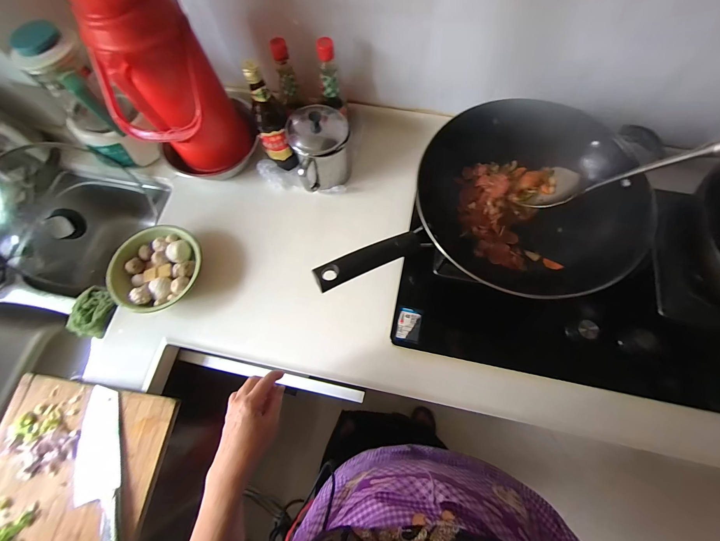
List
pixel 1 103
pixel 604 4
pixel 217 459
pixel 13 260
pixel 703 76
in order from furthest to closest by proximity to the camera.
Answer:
pixel 13 260
pixel 1 103
pixel 703 76
pixel 604 4
pixel 217 459

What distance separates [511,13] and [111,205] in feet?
3.64

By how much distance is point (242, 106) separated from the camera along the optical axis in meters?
0.70

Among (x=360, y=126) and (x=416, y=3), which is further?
(x=360, y=126)

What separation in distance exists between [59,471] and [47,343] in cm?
50.4

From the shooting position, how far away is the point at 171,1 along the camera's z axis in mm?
468

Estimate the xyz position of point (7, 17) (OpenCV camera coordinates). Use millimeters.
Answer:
(-692, -495, 610)

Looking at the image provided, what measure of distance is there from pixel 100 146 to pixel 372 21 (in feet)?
2.02

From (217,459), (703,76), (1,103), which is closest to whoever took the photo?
(217,459)

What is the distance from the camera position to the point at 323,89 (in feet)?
2.07

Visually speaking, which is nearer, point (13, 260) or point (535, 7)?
point (535, 7)

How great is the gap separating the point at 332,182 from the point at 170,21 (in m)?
0.37

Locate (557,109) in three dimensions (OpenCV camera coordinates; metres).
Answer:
(0.353, -0.288, 0.557)

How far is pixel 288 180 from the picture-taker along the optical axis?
0.72 meters

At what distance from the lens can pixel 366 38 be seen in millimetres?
618

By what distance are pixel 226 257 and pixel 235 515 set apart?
46.4 cm

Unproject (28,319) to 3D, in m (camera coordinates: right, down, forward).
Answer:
(-0.875, 0.129, 0.821)

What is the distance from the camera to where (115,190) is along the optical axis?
93.0cm

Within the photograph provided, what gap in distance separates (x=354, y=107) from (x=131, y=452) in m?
0.80

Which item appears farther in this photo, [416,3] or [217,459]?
[416,3]

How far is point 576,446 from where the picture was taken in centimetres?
121.2

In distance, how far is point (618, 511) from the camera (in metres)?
1.09

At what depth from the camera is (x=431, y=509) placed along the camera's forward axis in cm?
37.7
